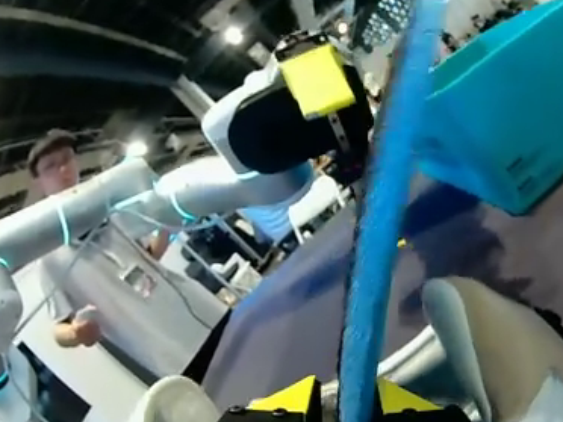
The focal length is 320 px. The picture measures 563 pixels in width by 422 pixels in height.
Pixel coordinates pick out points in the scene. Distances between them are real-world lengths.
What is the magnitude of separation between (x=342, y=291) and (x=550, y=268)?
0.973 feet

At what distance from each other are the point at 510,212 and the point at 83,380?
3.17m

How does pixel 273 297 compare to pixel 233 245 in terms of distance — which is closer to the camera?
pixel 273 297

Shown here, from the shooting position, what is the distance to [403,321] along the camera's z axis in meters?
0.27

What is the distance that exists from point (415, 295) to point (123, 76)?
650.9cm

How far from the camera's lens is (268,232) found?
11.444 feet

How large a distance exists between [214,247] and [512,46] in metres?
5.00

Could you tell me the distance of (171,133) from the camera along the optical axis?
279.83 inches

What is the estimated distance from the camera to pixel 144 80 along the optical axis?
18.804 ft

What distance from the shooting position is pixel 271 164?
0.27 meters

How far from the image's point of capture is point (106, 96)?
207.69 inches

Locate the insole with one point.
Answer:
(376, 254)

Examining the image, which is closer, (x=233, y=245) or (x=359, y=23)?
(x=233, y=245)

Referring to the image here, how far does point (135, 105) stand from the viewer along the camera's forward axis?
6.12 meters

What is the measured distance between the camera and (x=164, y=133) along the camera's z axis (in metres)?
7.02

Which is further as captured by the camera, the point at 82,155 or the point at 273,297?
the point at 82,155

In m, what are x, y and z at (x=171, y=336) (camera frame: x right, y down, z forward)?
(-0.353, 0.366, 0.889)

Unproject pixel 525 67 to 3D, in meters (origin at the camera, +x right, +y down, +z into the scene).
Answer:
(0.203, -0.141, 0.201)
